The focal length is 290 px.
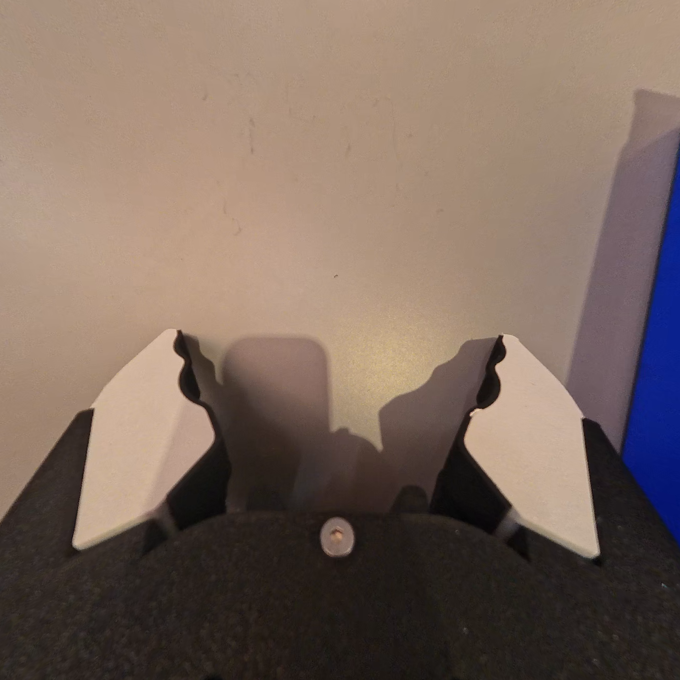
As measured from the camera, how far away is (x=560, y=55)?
14.9 centimetres

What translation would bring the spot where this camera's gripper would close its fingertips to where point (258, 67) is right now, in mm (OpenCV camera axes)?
(-42, -132, 5)

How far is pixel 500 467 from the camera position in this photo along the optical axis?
0.07m

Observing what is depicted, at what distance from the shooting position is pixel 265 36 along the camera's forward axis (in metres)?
0.15

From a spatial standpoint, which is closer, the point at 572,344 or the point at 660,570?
the point at 660,570

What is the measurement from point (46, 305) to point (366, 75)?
19.4cm

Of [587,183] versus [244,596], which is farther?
[587,183]

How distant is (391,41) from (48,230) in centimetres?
19.8

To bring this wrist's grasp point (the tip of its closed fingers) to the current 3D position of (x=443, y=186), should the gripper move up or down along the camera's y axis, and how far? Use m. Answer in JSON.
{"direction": "up", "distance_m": 0.067}

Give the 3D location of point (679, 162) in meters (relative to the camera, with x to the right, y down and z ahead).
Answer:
(0.166, -0.087, 0.140)

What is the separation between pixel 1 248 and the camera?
0.14 metres

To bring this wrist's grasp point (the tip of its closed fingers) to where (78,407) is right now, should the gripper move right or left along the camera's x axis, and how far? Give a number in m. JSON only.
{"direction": "left", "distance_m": 0.118}

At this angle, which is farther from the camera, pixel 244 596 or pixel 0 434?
pixel 0 434

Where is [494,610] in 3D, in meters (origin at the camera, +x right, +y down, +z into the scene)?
(0.022, 0.039, 0.041)

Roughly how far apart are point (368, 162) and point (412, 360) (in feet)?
0.33

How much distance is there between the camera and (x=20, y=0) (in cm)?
15.1

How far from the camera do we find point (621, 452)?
12.8 cm

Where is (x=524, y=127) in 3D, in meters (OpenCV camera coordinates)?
(0.094, -0.108, 0.145)

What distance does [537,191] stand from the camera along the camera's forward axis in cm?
14.2

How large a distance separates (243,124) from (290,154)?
0.095 ft

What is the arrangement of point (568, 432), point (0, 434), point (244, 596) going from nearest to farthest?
1. point (244, 596)
2. point (568, 432)
3. point (0, 434)

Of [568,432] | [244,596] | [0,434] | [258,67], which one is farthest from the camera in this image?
[258,67]

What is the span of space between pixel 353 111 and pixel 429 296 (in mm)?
103

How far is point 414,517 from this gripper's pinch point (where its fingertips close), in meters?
0.10

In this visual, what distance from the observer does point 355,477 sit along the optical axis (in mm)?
127

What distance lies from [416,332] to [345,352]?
0.04 meters

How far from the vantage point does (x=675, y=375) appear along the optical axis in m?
0.11
